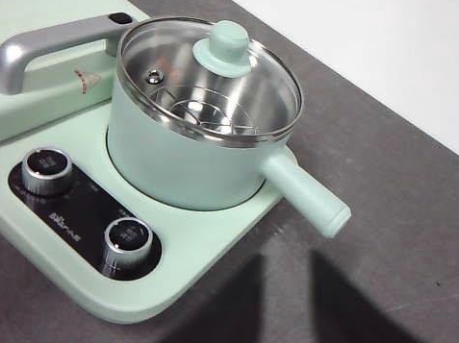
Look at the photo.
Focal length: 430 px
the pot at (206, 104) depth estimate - 407 millimeters.
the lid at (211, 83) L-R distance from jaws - 70 millimeters left.
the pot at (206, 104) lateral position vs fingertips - 75 millimeters left.
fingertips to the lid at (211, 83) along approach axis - 301 millimeters.
